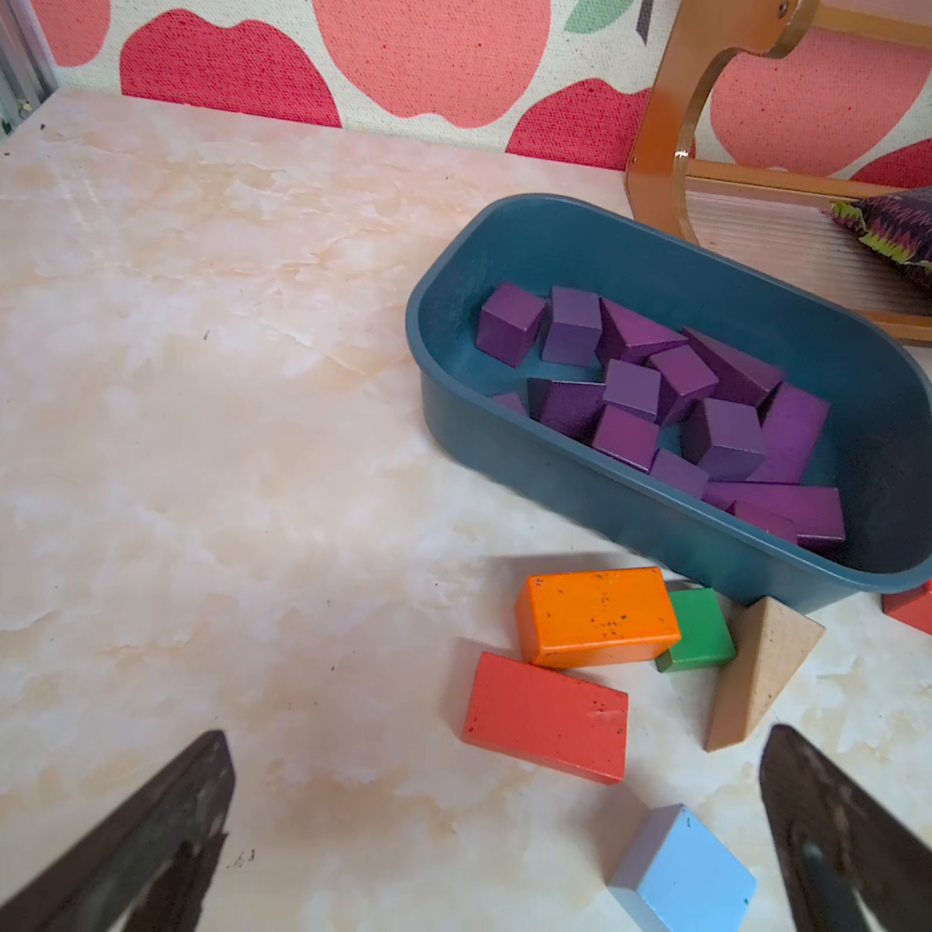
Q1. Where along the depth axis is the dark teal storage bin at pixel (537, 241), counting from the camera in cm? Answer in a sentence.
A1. The dark teal storage bin at pixel (537, 241) sits about 31cm away.

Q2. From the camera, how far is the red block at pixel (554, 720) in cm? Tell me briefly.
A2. Around 19cm.

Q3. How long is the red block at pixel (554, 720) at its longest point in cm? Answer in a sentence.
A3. It comes to about 6cm.

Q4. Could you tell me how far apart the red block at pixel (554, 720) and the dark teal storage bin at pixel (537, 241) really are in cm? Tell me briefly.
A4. Roughly 24cm in a straight line.

